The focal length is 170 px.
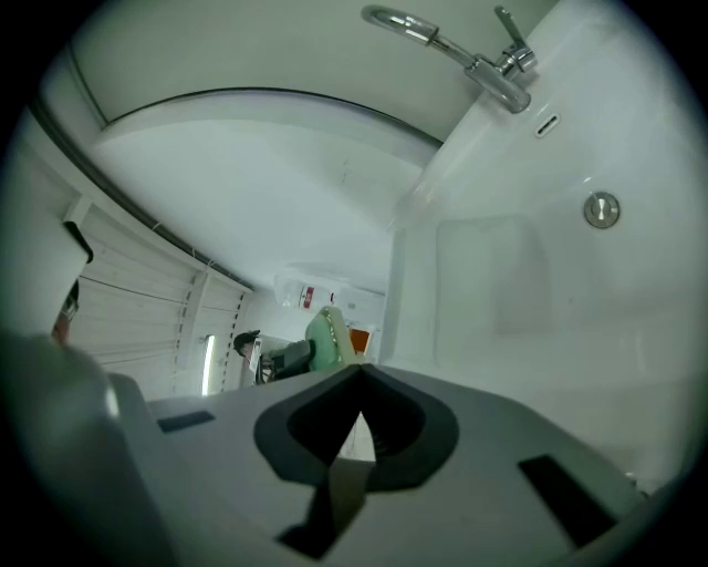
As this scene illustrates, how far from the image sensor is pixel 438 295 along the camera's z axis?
331 mm

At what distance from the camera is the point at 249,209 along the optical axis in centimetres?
68.0

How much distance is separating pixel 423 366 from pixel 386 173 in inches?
18.93

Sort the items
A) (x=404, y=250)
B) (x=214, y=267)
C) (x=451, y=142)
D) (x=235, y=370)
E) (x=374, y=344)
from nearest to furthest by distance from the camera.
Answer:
(x=451, y=142) → (x=404, y=250) → (x=374, y=344) → (x=214, y=267) → (x=235, y=370)

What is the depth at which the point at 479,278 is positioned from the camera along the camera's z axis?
1.004 ft

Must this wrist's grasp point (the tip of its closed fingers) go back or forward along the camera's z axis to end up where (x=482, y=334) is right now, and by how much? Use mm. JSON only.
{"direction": "forward", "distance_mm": 153}

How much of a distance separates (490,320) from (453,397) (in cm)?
29.3

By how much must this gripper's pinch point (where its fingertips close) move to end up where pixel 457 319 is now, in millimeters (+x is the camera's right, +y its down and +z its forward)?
(201, 20, 190)

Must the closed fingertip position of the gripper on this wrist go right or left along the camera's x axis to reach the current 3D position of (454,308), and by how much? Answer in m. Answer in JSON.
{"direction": "right", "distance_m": 0.199}

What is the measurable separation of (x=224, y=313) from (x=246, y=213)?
3.17 meters

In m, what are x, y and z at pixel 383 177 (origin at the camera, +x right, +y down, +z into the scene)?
(0.070, -0.293, 0.423)

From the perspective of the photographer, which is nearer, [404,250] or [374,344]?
[404,250]

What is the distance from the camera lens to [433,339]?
0.31m

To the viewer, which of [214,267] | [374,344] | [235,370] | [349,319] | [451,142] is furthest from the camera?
[235,370]

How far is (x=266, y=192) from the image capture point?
55.4cm

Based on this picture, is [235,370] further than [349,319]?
Yes

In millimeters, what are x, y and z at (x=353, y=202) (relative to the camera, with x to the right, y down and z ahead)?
(-16, -276, 543)

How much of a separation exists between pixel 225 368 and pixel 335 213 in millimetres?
4627

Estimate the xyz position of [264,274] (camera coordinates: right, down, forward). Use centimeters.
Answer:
(-116.8, -10.1, 193.5)

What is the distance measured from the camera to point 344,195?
520mm

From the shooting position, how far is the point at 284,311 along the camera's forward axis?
11.200ft

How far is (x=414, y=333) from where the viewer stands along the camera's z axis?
1.211 feet

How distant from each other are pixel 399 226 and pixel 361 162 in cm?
25.6

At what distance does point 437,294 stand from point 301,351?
11.10 inches

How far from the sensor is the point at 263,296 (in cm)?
349.6

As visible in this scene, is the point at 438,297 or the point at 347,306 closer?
the point at 438,297

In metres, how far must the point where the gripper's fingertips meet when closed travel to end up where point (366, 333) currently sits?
1.83
